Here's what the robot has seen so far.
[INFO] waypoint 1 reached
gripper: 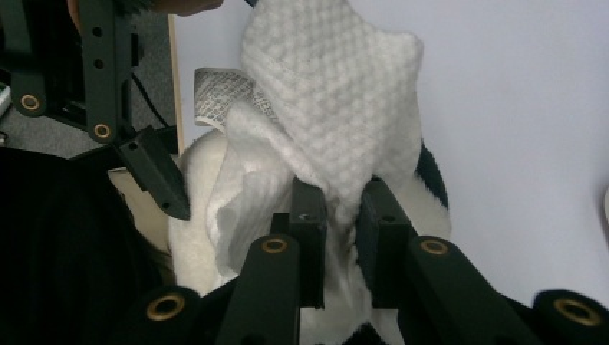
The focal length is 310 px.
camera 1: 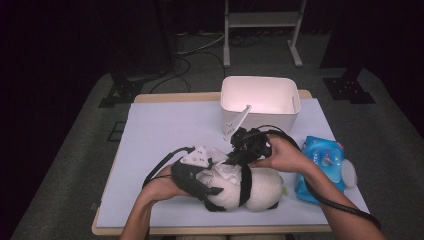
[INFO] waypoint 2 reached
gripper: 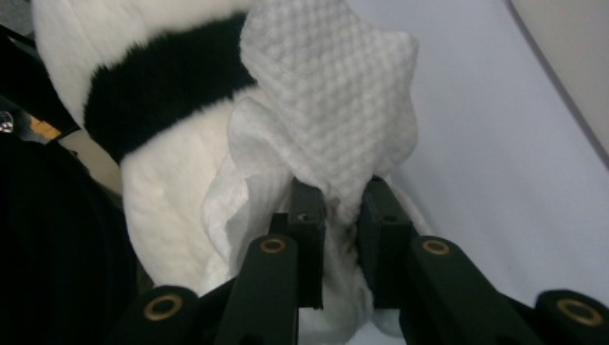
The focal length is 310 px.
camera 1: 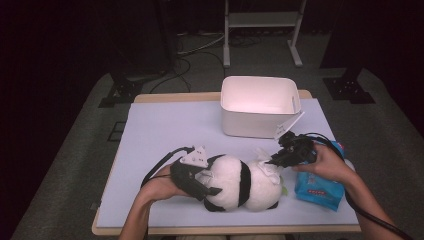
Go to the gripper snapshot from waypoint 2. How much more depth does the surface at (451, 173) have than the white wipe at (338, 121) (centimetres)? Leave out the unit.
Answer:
12.2
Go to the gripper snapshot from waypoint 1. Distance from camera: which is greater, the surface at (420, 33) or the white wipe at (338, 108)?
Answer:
surface at (420, 33)
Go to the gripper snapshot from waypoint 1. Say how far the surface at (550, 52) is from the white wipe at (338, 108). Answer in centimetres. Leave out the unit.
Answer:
29.0
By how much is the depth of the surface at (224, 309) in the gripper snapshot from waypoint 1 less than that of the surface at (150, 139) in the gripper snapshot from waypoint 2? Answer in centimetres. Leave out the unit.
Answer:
6.7
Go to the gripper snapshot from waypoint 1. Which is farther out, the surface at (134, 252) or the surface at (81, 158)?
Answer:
surface at (81, 158)
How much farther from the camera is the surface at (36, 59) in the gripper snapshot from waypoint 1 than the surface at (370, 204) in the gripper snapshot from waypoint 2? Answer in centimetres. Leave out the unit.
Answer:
2.4
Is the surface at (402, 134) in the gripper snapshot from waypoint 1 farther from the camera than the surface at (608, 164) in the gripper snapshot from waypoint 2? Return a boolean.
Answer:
false
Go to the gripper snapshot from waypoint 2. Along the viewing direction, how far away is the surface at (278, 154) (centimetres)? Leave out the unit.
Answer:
9.3
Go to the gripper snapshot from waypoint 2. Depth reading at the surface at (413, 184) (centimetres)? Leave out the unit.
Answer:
21.2
